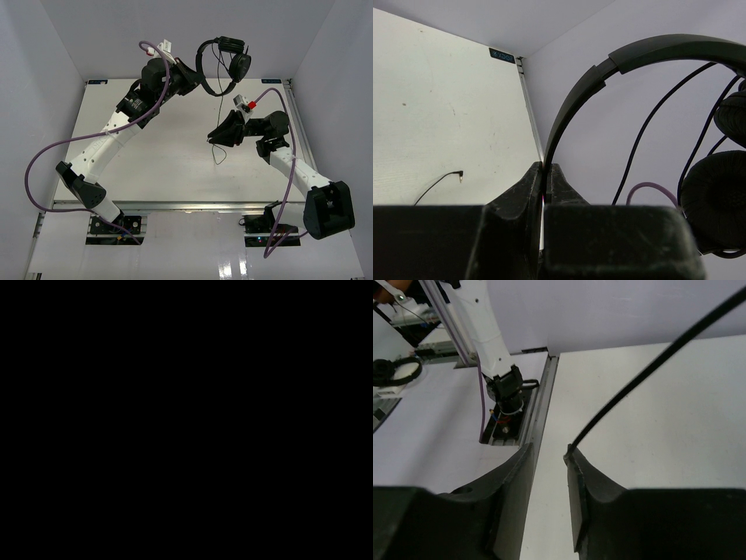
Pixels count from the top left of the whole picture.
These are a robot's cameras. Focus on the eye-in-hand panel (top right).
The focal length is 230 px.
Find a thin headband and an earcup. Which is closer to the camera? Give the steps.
Thin headband: at (635, 55), depth ≈ 9.5 cm
Earcup: at (714, 204), depth ≈ 15.9 cm
Compare the depths: 9.5 < 15.9
Closer to the camera: thin headband
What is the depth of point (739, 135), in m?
0.131
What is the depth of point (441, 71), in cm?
57.7
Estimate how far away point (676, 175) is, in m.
0.614
